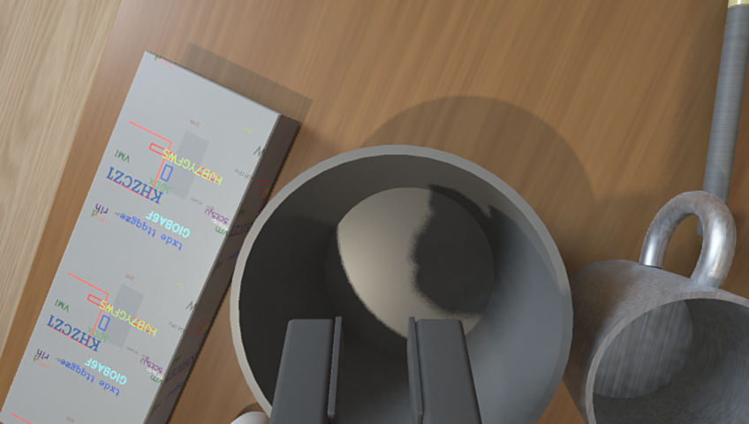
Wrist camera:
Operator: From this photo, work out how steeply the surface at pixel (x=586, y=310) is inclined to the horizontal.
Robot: 88 deg
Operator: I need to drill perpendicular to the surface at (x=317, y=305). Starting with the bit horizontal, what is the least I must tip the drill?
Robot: 15 deg
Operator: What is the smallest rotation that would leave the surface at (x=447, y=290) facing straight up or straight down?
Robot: 0 deg
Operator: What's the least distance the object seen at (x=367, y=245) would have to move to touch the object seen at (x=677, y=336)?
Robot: 1 cm
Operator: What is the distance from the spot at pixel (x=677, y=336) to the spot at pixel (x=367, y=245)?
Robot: 16 cm
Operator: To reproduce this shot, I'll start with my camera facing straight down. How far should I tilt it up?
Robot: 8 deg
